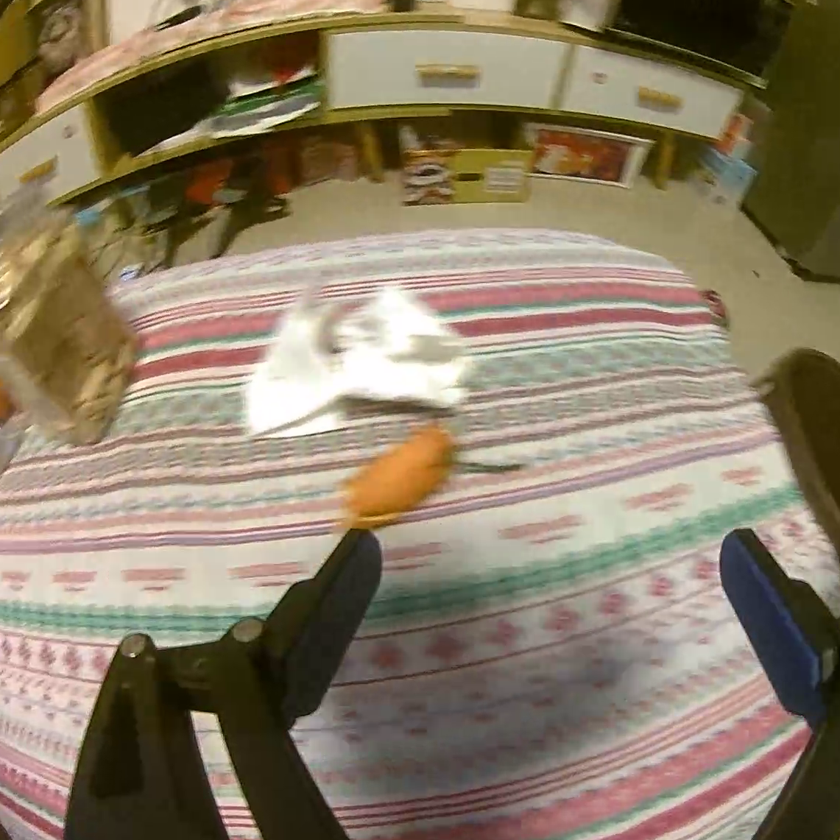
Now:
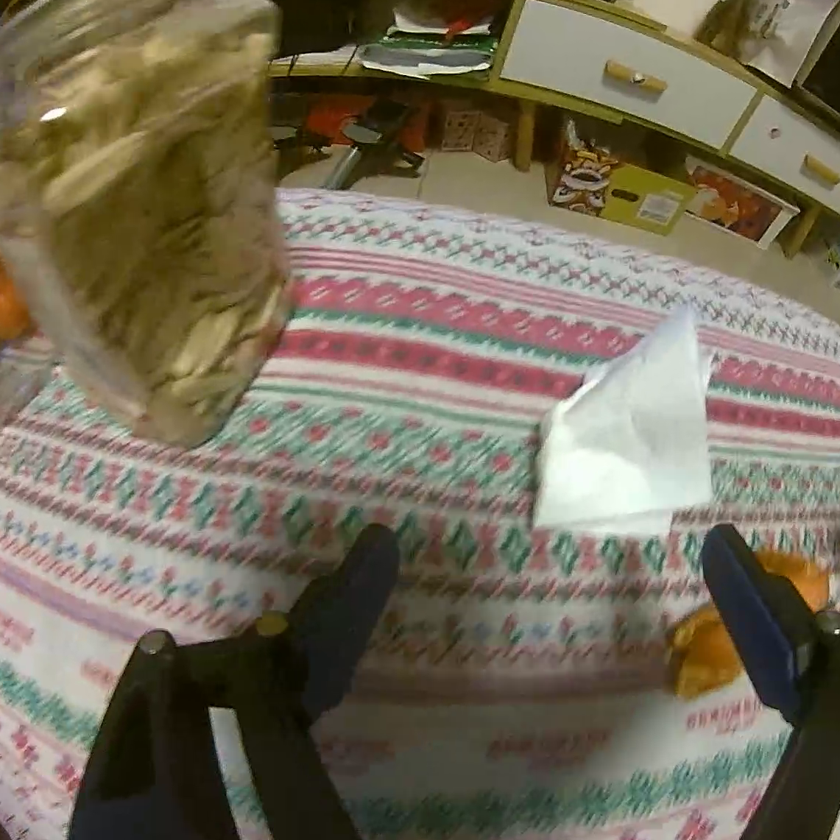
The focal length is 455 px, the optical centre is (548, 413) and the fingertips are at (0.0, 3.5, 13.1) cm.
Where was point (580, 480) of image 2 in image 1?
[270, 401]
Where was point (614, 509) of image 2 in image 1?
[294, 414]
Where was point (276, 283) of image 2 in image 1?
[126, 342]
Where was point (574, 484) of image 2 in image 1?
[268, 404]
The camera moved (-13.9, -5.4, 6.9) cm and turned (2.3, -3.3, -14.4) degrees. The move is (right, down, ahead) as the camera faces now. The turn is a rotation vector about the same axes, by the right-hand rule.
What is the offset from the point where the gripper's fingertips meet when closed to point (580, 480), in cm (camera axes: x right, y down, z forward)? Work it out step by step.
Same point in image 1: (270, 401)
Lens distortion: too large to triangulate
Depth by eye ≈ 14.2 cm
Right of the camera = (x − centre x) × depth ÷ focal length = (580 − 548) × 14.2 ÷ 455 = 1.0 cm
Down from the camera = (y − centre y) × depth ÷ focal length = (480 − 413) × 14.2 ÷ 455 = 2.1 cm
From the fingertips = (right, down, depth) − fingertips = (1.0, 2.1, 14.2) − (0.0, 3.5, 13.1) = (1.0, -1.4, 1.1) cm
Would closing now pinch that exact spot? maybe
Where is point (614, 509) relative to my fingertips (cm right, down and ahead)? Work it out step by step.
Same point in image 1: (294, 414)
Lens distortion: too large to triangulate
Depth by eye ≈ 14.5 cm
Right of the camera ≈ 2.2 cm
Down from the camera ≈ 3.2 cm
From the fingertips = (right, down, depth) − fingertips = (2.2, 3.2, 14.5) − (0.0, 3.5, 13.1) = (2.2, -0.3, 1.4) cm
Would closing now pinch that exact spot? maybe
